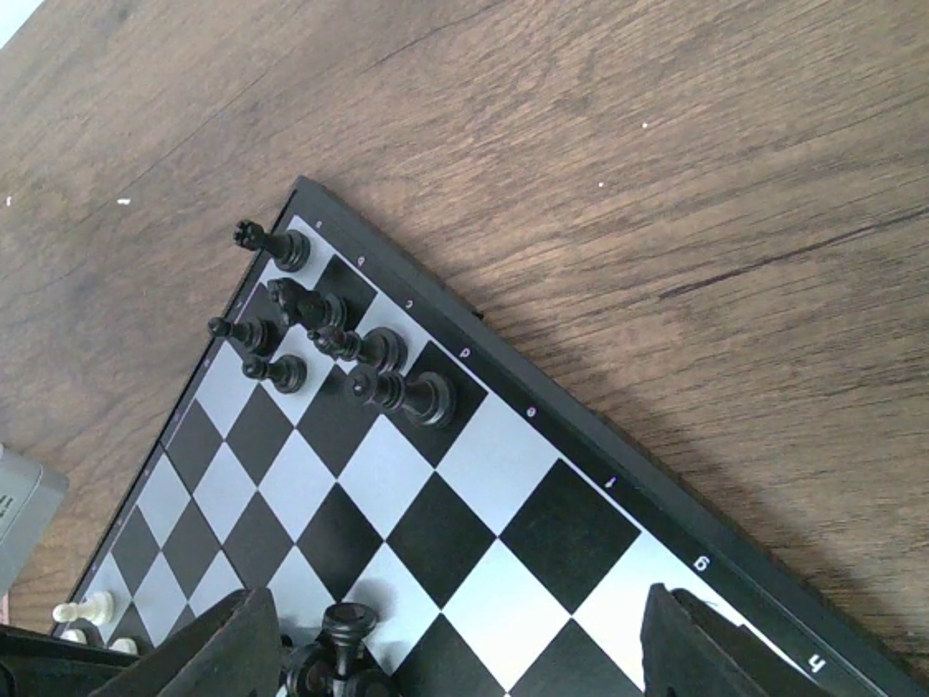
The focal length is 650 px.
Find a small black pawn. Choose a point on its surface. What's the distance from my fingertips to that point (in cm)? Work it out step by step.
Where the fingertips would meet: at (459, 628), depth ≈ 9.5 cm
Small black pawn: at (289, 246), depth ≈ 25.8 cm
Forward = object depth - fingertip depth = 25.8 - 9.5 = 16.3 cm
Right of the fingertips ≈ -6.6 cm
Down from the fingertips ≈ -9.4 cm
Straight-line distance = sqrt(forward^2 + right^2 + down^2) = sqrt(16.3^2 + (-6.6)^2 + (-9.4)^2) = 19.9 cm
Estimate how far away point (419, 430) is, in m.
0.22
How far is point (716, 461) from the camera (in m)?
0.18
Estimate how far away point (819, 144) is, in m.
0.17
